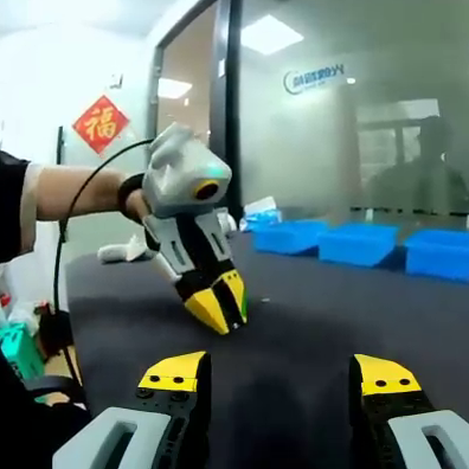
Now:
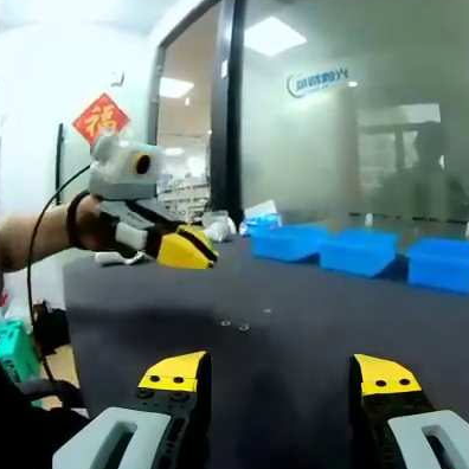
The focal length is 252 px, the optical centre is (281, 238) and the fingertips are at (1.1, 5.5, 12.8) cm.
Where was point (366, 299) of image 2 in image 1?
[365, 289]
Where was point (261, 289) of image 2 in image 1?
[261, 282]
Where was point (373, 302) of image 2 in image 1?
[372, 292]
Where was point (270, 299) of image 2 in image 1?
[270, 290]
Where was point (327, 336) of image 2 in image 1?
[326, 330]
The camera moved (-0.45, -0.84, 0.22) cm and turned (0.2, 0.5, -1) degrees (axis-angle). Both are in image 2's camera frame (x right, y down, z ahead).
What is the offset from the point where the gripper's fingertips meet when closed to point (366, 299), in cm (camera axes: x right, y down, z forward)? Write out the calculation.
In image 1: (365, 289)
Lens distortion: small
Without the rotation = (365, 289) rotated by (-0.2, -0.5, 1) degrees = (362, 291)
Parallax in y = 291 − 299 = -8 px, too small to triangulate
Depth ≈ 31.8 cm
Right of the camera ≈ 11.4 cm
Down from the camera ≈ 8.1 cm
From the fingertips = (right, down, depth) − fingertips = (11.4, 8.1, 31.8) − (1.1, 5.5, 12.8) = (10.3, 2.6, 19.0) cm
Between the fingers? no
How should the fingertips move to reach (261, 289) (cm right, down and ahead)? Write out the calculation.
In image 1: (261, 282)
Lens distortion: small
Without the rotation = (261, 282) rotated by (-0.2, -0.5, 1) degrees = (258, 283)
Parallax in y = 283 − 289 = -6 px, too small to triangulate
Depth ≈ 36.5 cm
Right of the camera ≈ -3.0 cm
Down from the camera ≈ 7.5 cm
From the fingertips = (right, down, depth) − fingertips = (-3.0, 7.5, 36.5) − (1.1, 5.5, 12.8) = (-4.1, 2.0, 23.7) cm
Between the fingers? no
